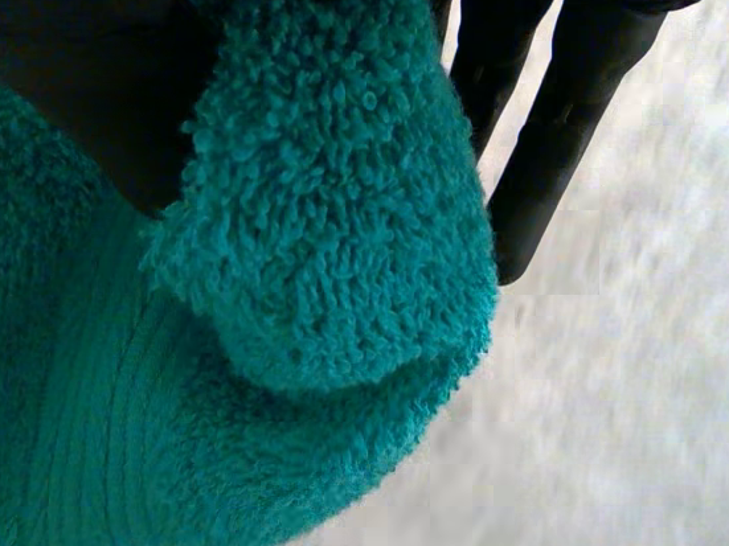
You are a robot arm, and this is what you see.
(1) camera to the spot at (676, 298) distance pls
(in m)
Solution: 0.556
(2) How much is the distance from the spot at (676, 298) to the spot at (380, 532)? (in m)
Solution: 0.384
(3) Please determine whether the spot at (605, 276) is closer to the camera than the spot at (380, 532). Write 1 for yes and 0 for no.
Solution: 0
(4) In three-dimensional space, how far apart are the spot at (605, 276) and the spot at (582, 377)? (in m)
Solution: 0.105
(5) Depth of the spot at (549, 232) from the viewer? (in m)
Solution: 0.536
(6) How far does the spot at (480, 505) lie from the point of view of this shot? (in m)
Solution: 0.490
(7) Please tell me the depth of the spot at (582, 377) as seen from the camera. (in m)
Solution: 0.525
